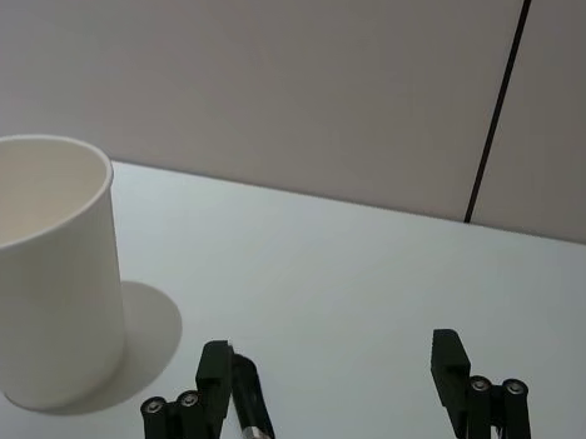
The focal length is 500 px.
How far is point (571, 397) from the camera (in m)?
0.28
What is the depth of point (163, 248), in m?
0.35
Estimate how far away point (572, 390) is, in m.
0.28
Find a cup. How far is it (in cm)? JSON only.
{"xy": [29, 269], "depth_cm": 19.1}
